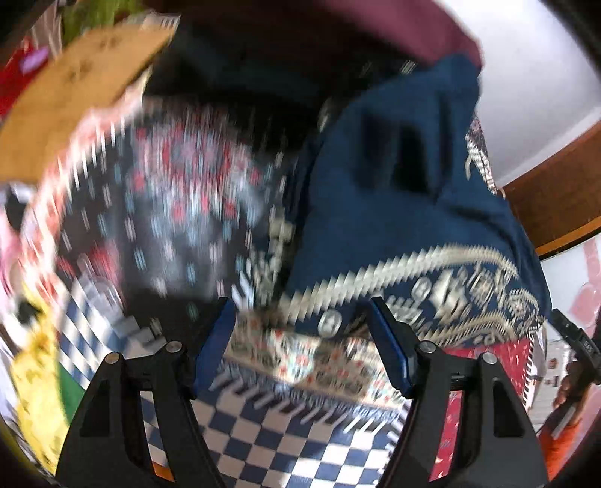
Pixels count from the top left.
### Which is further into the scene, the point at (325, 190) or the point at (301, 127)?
The point at (301, 127).

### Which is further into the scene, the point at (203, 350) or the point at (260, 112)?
The point at (260, 112).

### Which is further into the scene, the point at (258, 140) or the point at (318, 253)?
The point at (258, 140).

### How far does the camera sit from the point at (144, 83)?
5.0 inches.

